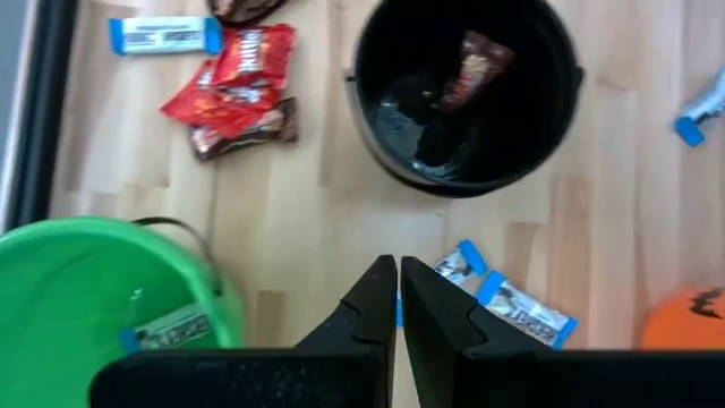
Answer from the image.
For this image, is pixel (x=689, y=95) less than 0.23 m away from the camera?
No
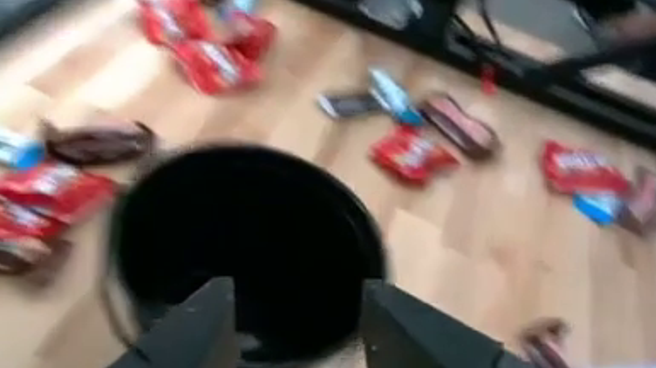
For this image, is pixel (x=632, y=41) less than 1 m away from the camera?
Yes
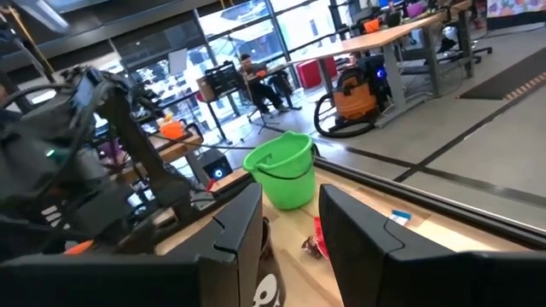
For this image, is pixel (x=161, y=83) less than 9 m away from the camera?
Yes
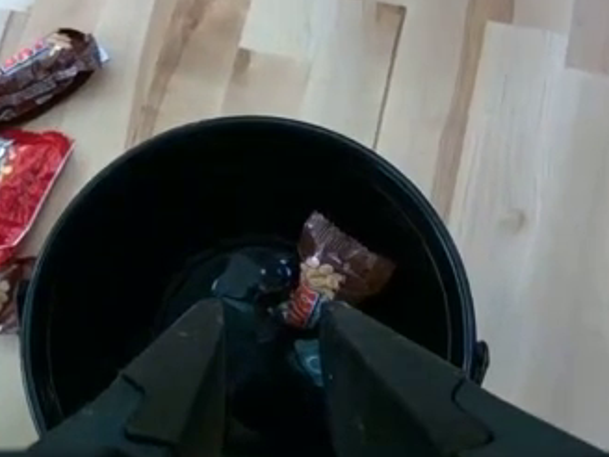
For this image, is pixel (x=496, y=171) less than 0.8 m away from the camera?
Yes
